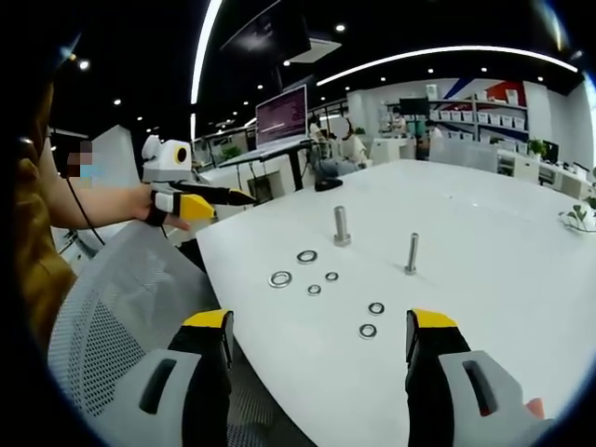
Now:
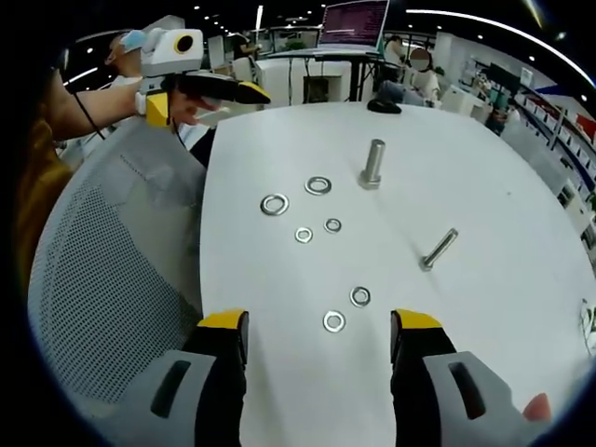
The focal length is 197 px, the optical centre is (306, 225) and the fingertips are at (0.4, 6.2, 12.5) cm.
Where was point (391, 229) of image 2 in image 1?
[373, 262]
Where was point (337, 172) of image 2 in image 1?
[316, 243]
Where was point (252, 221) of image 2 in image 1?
[268, 294]
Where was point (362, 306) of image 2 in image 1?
[380, 314]
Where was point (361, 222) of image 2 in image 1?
[350, 267]
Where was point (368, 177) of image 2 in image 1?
[341, 236]
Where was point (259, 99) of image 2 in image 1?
[246, 200]
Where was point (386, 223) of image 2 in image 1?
[367, 260]
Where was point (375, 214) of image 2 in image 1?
[358, 258]
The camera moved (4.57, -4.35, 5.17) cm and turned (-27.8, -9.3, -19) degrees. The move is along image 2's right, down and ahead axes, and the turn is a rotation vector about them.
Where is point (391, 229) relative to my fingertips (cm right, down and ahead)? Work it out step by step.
In image 1: (373, 262)
Lens distortion: too large to triangulate
Depth by eye ~ 21.2 cm
Right of the camera ~ 9.8 cm
Down from the camera ~ 0.5 cm
From the fingertips = (right, down, depth) - fingertips = (9.8, 0.5, 21.2) - (0.4, 6.2, 12.5) = (9.4, -5.7, 8.7) cm
Would the fingertips close on that exact spot? no
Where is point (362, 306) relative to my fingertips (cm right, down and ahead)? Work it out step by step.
In image 1: (380, 314)
Lens distortion: too large to triangulate
Depth by eye ~ 16.0 cm
Right of the camera ~ 5.0 cm
Down from the camera ~ 7.3 cm
From the fingertips = (right, down, depth) - fingertips = (5.0, 7.3, 16.0) - (0.4, 6.2, 12.5) = (4.6, 1.1, 3.5) cm
Would the fingertips close on that exact spot? no
